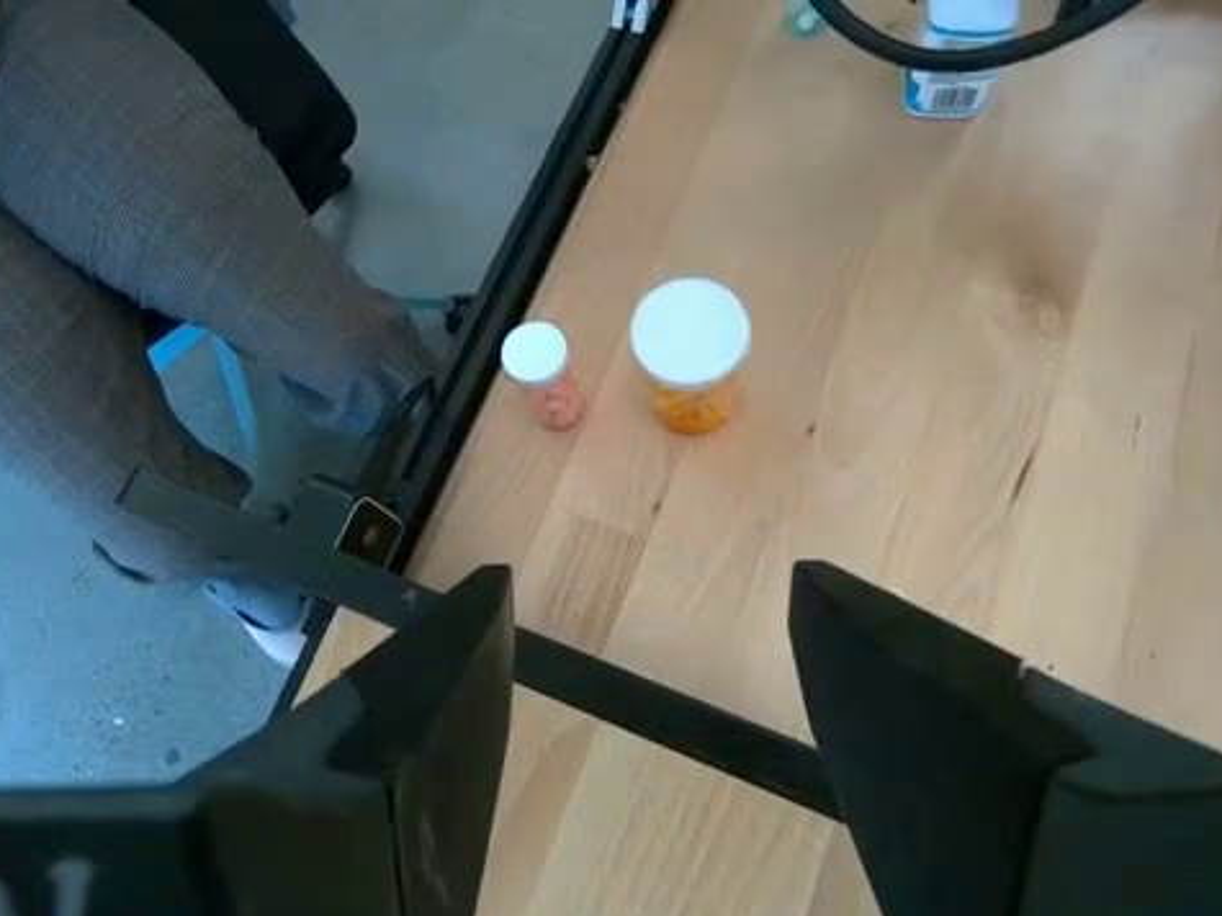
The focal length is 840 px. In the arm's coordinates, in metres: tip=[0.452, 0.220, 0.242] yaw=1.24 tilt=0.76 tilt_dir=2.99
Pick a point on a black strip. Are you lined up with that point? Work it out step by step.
Black strip: at (613, 696)
Where the gripper would land if lowered vertically: (716, 736)
Offset right in the picture ≈ -0.016 m
Offset up in the picture ≈ -0.005 m (measured in the arm's xy plane; from this camera angle, the point appears above the landing spot)
Picture right, in the arm's axes = (cos(yaw), sin(yaw)) = (cos(1.24), sin(1.24)) = (0.325, 0.946)
Picture up, in the arm's axes = (-sin(yaw), cos(yaw)) = (-0.946, 0.325)
Move = offset right · picture right + offset up · picture up = -0.016 · (0.325, 0.946) + (-0.005) · (-0.946, 0.325) = (0.000, -0.017) m
New position = tip + move = (0.452, 0.220) + (0.000, -0.017) = (0.452, 0.203) m
Distance to move = √(0.000² + (-0.017)²) = 0.017 m
Lined up (within 0.02 m)? 0.017 < 0.02, so yes
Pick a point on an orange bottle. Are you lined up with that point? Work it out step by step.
Orange bottle: at (690, 348)
Where the gripper would land if lowered vertically: (716, 736)
Offset right in the picture ≈ 0.000 m
Offset up in the picture ≈ 0.133 m
Picture right, in the arm's axes = (cos(yaw), sin(yaw)) = (cos(1.24), sin(1.24)) = (0.325, 0.946)
Picture up, in the arm's axes = (-sin(yaw), cos(yaw)) = (-0.946, 0.325)
Move = offset right · picture right + offset up · picture up = 0.000 · (0.325, 0.946) + 0.133 · (-0.946, 0.325) = (-0.126, 0.043) m
New position = tip + move = (0.452, 0.220) + (-0.126, 0.043) = (0.326, 0.263) m
Distance to move = √((-0.126)² + 0.043²) = 0.133 m
Lined up (within 0.02 m)? 0.133 ≥ 0.02, so no
